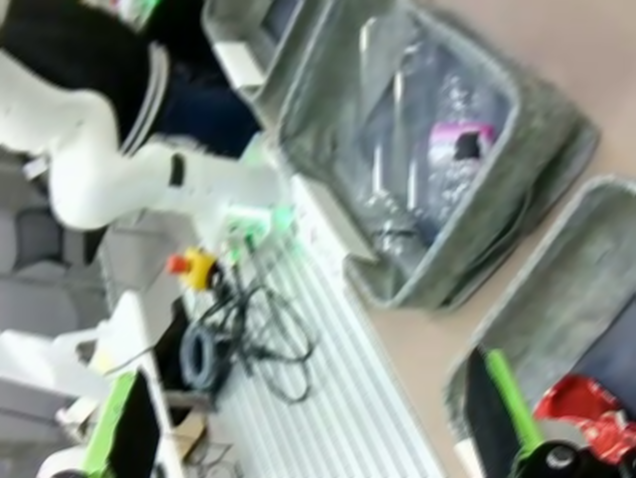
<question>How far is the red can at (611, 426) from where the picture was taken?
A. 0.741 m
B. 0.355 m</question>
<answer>B. 0.355 m</answer>
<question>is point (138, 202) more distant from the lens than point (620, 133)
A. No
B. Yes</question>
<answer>B. Yes</answer>
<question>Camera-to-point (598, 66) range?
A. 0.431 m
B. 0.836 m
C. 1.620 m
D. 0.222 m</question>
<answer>A. 0.431 m</answer>
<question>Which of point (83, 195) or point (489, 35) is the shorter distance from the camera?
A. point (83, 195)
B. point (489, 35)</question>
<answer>B. point (489, 35)</answer>
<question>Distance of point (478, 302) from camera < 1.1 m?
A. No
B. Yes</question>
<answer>B. Yes</answer>
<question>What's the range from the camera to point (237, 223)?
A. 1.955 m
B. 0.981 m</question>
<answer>B. 0.981 m</answer>
